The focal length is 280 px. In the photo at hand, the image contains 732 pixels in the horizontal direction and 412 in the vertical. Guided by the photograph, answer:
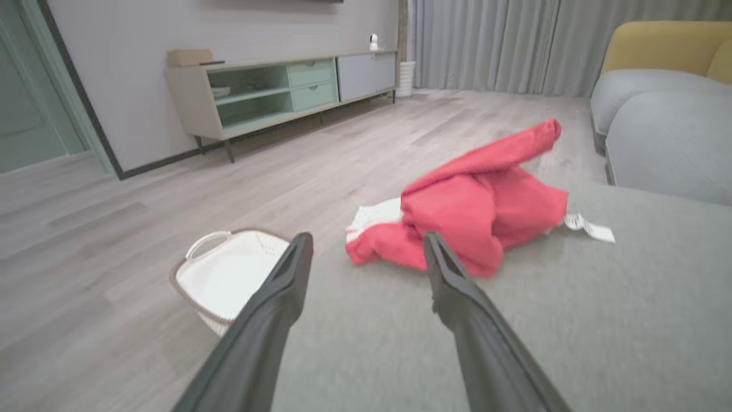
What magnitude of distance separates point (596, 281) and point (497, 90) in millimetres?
3710

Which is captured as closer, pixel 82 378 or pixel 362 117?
pixel 82 378

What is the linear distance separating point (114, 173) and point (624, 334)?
6.840ft

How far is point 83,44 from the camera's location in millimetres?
1198

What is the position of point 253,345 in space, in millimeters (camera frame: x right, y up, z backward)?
(-25, -28, -62)

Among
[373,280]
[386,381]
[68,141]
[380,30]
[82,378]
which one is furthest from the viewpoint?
[380,30]

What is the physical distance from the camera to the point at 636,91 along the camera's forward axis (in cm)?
125.0

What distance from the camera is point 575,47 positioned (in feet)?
8.989

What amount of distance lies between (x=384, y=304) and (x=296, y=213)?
91.7 cm

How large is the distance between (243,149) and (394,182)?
1125 millimetres

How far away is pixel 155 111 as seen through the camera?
1.517 m

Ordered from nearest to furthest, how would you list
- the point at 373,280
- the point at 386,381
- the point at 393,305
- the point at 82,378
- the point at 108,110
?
the point at 386,381 → the point at 393,305 → the point at 373,280 → the point at 82,378 → the point at 108,110

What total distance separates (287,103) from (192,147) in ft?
2.169

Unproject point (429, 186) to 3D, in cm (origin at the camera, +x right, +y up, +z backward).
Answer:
(6.3, 3.3, -28.5)

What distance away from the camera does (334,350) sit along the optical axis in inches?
8.14

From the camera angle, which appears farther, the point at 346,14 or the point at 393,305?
the point at 346,14

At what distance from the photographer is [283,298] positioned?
7.5 cm

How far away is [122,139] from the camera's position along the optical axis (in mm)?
1437

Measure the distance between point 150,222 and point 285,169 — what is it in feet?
2.120

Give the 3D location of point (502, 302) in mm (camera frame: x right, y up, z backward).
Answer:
(106, -65, -216)

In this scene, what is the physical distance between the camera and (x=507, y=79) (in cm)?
318.7

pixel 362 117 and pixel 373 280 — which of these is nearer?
pixel 373 280

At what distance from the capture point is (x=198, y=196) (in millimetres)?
1271
